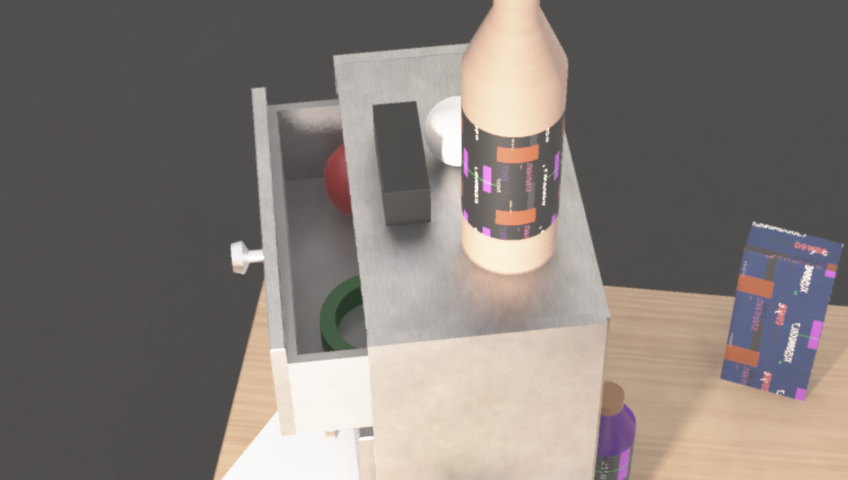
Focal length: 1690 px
(1) does the box located at (779, 310) sit further than 3 m away from the lens
Write 1 for yes and 0 for no.
Solution: 0
(2) What depth would a depth sensor at the camera report for the block located at (401, 163)?
Solution: 1.35 m
(3) Tell me how far into the scene the point at (140, 227) sits, measured from the camera.
Solution: 2.84 m
(4) Range to the point at (550, 403)?
Solution: 1.35 m
